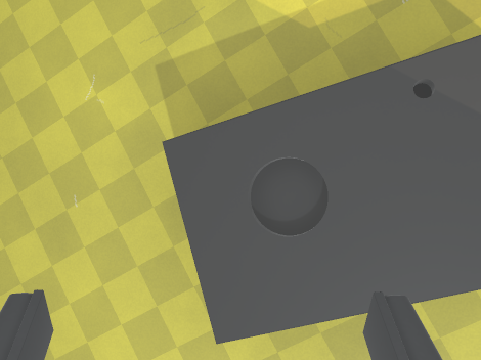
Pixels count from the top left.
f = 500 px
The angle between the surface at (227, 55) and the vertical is 90 degrees.
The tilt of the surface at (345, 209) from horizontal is 0 degrees.
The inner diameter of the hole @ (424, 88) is 6 millimetres.
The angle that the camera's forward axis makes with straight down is 13 degrees.
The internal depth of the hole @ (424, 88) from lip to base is 6 millimetres.
